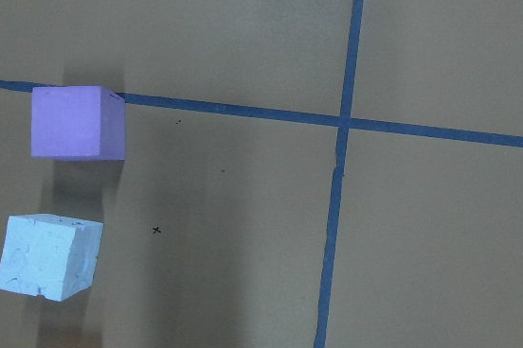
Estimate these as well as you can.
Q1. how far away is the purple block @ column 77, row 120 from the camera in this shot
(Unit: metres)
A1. 0.366 metres

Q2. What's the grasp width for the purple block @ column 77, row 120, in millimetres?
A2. 78 millimetres

